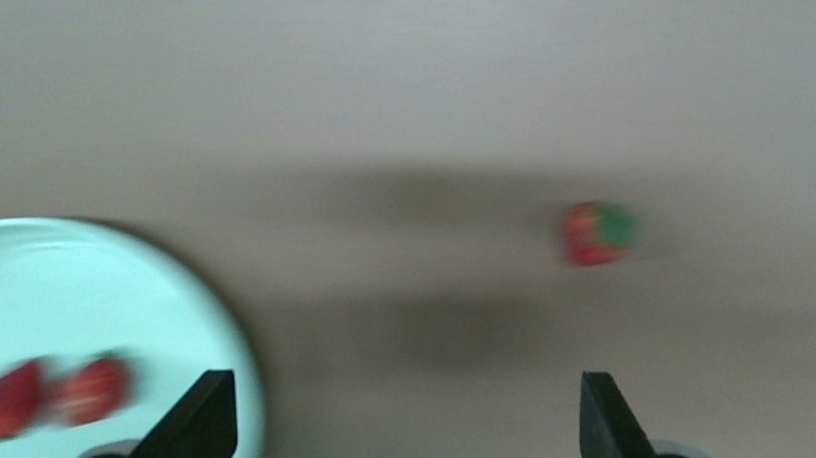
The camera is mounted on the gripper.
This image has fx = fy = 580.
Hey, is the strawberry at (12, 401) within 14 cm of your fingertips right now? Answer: nope
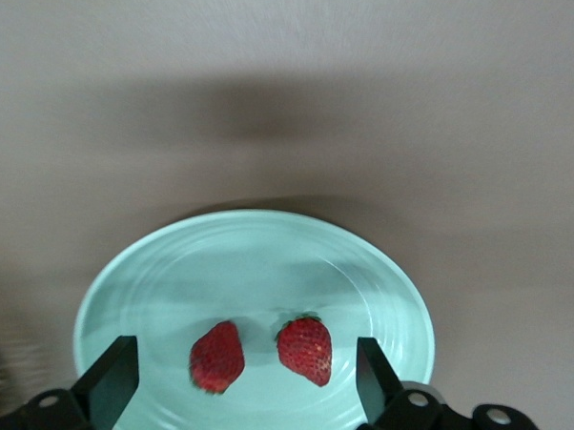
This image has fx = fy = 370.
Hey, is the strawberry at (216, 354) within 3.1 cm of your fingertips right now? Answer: nope
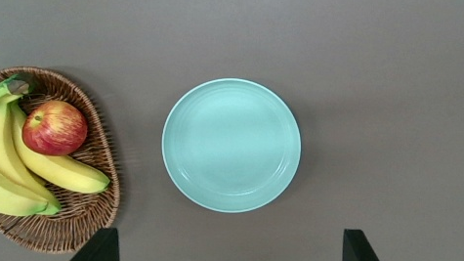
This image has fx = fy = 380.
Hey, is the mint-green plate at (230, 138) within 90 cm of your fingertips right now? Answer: yep
